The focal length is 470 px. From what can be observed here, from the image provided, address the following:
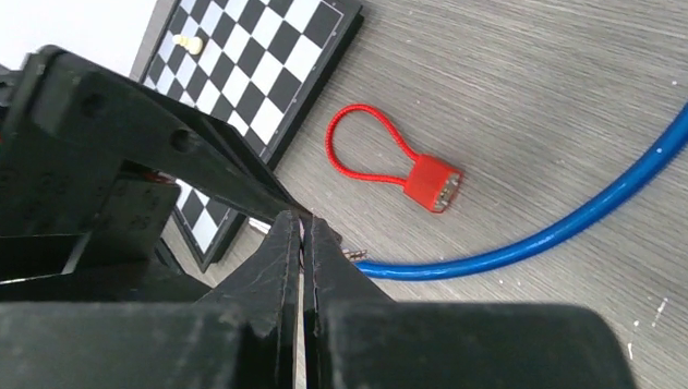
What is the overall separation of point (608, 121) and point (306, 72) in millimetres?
249

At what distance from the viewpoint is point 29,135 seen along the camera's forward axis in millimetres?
131

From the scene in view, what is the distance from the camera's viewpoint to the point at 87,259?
17.7 centimetres

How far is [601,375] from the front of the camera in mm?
34

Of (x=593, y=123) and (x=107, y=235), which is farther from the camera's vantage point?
(x=593, y=123)

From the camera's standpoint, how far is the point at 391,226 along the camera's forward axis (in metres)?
0.380

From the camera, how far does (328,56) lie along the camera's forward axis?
414mm

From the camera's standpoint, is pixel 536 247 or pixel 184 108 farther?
pixel 536 247

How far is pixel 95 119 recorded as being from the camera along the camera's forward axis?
133 millimetres

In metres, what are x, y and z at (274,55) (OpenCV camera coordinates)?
(-0.071, -0.140, 0.463)

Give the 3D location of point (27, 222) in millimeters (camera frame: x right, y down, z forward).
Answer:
(-101, 9, 144)

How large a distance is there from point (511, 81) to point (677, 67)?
0.092 meters

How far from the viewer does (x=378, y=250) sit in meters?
0.384

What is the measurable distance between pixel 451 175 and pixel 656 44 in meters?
0.140

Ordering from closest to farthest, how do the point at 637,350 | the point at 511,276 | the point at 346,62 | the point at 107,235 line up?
the point at 107,235, the point at 637,350, the point at 511,276, the point at 346,62

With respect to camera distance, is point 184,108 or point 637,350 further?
point 637,350

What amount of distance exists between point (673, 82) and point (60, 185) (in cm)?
30.8

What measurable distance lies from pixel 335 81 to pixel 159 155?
303 millimetres

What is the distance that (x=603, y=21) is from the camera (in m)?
0.295

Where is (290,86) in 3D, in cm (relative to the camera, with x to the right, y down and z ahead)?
(-5.2, -10.3, 44.3)

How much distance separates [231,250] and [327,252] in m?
0.416

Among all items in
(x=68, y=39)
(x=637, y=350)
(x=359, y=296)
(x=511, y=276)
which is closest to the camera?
(x=359, y=296)

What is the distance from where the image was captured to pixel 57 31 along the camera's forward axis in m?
0.690
